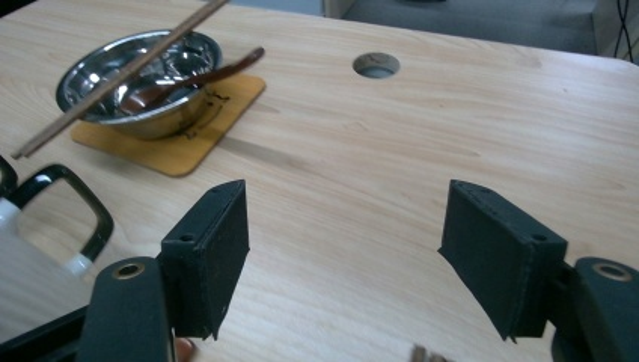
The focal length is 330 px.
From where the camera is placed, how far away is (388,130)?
28.3 centimetres

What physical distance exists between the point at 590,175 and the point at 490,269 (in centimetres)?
22.8

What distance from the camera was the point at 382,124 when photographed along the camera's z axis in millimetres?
288

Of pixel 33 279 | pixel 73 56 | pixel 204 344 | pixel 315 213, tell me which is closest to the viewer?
pixel 33 279

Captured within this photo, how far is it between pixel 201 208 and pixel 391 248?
0.157m

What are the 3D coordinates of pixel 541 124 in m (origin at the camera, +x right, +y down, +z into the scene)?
(0.191, -0.049, 0.277)

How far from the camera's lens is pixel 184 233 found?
7.1cm

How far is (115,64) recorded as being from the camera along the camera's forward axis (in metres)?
0.307

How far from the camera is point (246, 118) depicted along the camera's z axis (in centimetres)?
30.3

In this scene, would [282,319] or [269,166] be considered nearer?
[282,319]

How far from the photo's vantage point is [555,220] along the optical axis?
8.62 inches

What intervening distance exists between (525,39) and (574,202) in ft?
5.048

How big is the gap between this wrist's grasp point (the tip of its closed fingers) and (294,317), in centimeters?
10.8

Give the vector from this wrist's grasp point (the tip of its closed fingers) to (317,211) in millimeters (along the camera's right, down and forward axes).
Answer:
(-9, 13, 122)

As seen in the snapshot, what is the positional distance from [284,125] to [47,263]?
0.192 m

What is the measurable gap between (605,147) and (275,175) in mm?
262

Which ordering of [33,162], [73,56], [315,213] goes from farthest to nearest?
1. [73,56]
2. [33,162]
3. [315,213]

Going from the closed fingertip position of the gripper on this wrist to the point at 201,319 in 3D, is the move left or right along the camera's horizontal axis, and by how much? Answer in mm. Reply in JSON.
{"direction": "left", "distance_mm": 34}

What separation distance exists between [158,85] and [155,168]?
3.83 inches

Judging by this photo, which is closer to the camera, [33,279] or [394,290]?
[33,279]

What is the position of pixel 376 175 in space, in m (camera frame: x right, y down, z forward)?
(0.045, -0.005, 0.253)

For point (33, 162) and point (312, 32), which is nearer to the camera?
point (33, 162)

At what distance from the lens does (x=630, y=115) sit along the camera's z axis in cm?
27.7

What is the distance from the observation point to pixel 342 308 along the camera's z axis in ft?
0.630

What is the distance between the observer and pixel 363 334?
0.182 meters

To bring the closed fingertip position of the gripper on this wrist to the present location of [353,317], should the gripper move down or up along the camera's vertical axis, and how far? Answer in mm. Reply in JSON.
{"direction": "down", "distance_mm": 70}

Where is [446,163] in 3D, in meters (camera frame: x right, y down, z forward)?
(0.101, -0.014, 0.256)
